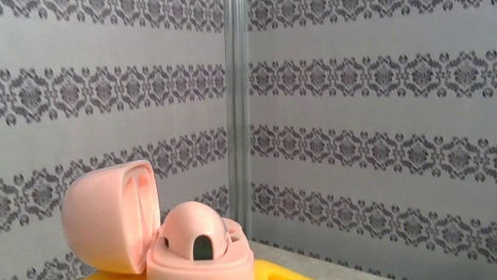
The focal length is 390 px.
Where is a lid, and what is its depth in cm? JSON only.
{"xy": [110, 207], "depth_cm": 6.8}
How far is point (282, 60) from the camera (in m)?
0.78
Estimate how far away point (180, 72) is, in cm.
72.4
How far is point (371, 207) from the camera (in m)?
0.72
